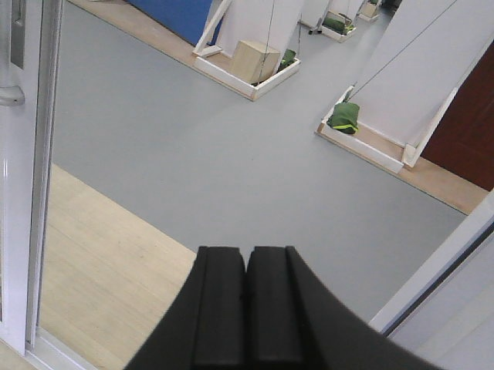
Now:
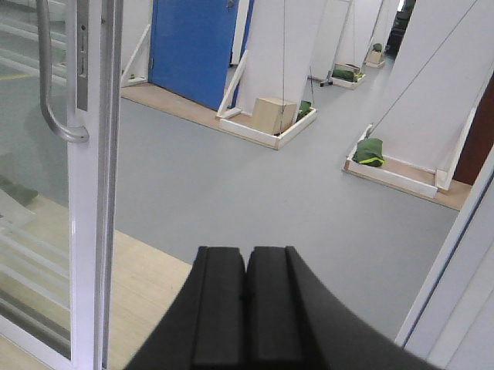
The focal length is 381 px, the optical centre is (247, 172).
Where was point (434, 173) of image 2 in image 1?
[403, 147]
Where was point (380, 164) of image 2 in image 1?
[353, 132]
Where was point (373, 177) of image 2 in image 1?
[344, 144]
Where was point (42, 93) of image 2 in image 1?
out of view
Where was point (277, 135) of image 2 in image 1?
[255, 85]
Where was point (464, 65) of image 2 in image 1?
[457, 41]
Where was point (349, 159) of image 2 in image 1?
[323, 122]
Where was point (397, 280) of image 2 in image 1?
[348, 254]
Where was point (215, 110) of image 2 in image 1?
[193, 45]
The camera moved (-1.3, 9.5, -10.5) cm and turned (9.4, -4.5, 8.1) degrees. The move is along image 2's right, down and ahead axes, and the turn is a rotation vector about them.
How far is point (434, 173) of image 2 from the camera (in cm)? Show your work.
Same point in image 1: (403, 147)
Lens distortion: small
Corrected for the turn = (403, 147) rotated by (-9.4, 4.5, -8.1) degrees = (438, 185)
Shift in y = 185 - 173 = 12 px
Pixels from centre = 185 - 172 = 13 px
Depth = (focal length * move down - pixels from centre * move ahead) / shift = (381 * 9.5 - 13 * (-10.5)) / 12 = (3619.5 - (-136.5)) / 12 = 3756 / 12 = 313.0 cm
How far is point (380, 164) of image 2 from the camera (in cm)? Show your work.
Same point in image 1: (353, 132)
Lens distortion: small
Corrected for the turn = (353, 132) rotated by (-9.4, 4.5, -8.1) degrees = (383, 177)
Shift in y = 177 - 164 = 13 px
Pixels from centre = 177 - 172 = 5 px
Depth = (focal length * move down - pixels from centre * move ahead) / shift = (381 * 9.5 - 5 * (-10.5)) / 13 = (3619.5 - (-52.5)) / 13 = 3672 / 13 = 282.5 cm
